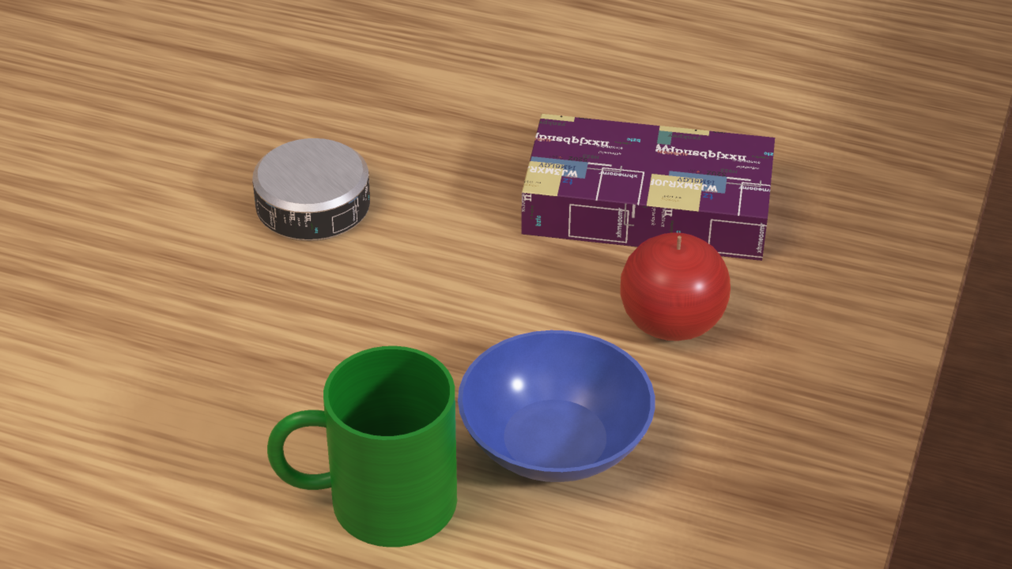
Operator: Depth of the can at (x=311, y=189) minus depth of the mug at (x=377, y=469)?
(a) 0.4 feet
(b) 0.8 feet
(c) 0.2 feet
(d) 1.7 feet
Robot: b
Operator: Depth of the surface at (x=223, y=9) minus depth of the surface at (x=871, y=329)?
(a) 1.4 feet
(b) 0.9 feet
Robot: b
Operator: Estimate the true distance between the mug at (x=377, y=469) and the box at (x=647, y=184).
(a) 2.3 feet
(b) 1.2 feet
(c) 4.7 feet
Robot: b
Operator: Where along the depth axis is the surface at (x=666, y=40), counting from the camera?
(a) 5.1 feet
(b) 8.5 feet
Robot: a
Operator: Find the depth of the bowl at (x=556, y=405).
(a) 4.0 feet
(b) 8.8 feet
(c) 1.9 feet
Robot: a
